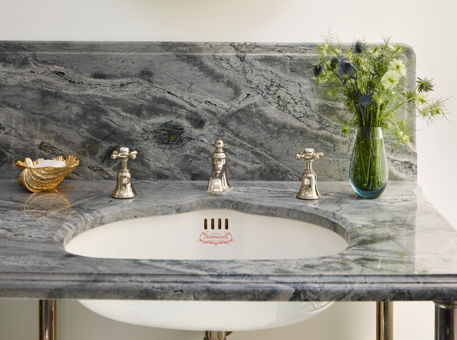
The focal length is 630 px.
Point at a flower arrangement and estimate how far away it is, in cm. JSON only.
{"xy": [372, 101], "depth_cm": 113.7}
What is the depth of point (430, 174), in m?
1.327
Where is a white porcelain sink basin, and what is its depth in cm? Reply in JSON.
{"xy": [208, 246], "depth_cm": 118.1}
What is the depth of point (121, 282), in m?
0.826
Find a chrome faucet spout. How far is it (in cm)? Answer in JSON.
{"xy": [219, 170], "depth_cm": 122.5}
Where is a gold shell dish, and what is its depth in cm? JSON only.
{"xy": [45, 173], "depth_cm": 118.7}
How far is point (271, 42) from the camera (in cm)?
128.4
